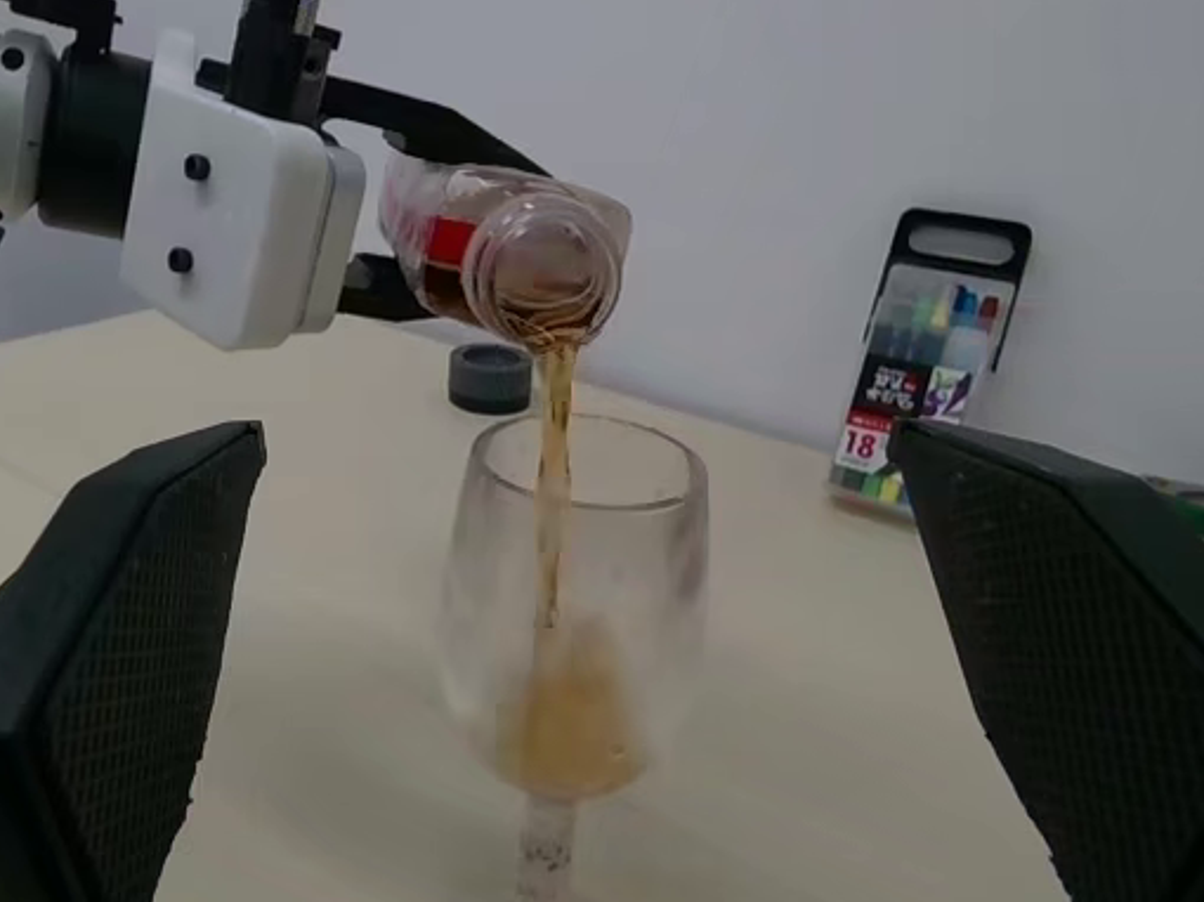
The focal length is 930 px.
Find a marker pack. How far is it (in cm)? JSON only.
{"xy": [954, 268], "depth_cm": 57.5}
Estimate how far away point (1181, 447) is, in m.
0.539
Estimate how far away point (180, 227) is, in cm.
20.3
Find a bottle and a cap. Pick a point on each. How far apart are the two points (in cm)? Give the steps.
Bottle: pixel (508, 251), depth: about 19.9 cm
Cap: pixel (487, 374), depth: about 66.7 cm
Offset across the image: about 3.0 cm
Depth offset = 66.7 - 19.9 = 46.8 cm
Straight-line distance = sqrt(offset across the image^2 + depth offset^2) = sqrt(3.0^2 + 46.8^2) = 46.9 cm
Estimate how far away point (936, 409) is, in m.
0.552
